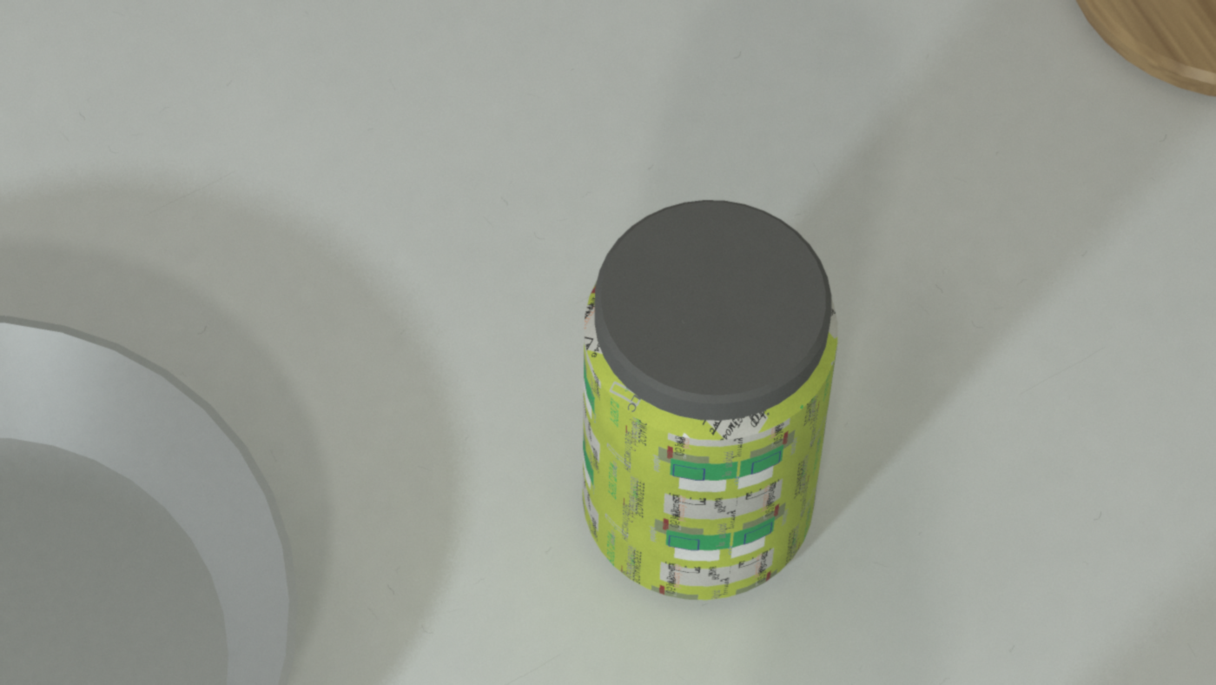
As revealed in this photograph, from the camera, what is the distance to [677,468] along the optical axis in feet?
3.443

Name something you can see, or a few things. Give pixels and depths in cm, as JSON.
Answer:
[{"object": "jar", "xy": [705, 398], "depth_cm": 101.5}]

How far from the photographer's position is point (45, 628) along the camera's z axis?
1125mm

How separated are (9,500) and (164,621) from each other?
75 millimetres

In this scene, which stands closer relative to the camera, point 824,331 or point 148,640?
point 824,331

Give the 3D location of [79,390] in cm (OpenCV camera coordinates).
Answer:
(-18.8, 1.7, 114.7)

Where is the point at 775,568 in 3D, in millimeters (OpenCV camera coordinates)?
(59, 79, 1131)

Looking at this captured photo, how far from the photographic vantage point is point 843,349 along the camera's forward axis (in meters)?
1.190

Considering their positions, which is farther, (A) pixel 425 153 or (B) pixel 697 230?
(A) pixel 425 153

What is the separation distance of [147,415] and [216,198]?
0.114m

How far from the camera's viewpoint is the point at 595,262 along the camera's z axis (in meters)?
1.207

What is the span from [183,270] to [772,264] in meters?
0.268

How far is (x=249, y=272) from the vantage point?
3.949 ft

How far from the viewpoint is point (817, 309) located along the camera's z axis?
1031mm

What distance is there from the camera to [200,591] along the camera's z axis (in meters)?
1.133

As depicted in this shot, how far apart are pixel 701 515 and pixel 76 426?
236 millimetres

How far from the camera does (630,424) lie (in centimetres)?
104.0

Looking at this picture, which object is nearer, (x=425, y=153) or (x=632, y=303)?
(x=632, y=303)
